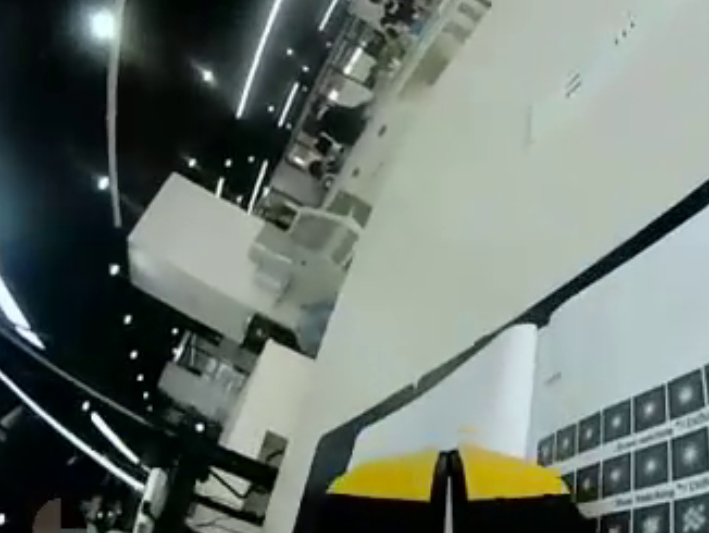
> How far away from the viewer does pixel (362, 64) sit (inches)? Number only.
188.6
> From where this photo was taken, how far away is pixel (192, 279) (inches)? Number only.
168.1
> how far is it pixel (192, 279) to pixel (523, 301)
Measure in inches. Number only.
174.1
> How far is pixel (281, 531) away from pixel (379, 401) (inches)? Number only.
7.8
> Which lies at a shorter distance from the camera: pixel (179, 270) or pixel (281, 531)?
pixel (281, 531)
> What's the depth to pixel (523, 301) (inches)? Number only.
6.6
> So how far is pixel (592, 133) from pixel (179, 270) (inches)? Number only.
176.7
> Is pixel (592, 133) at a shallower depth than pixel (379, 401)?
Yes.
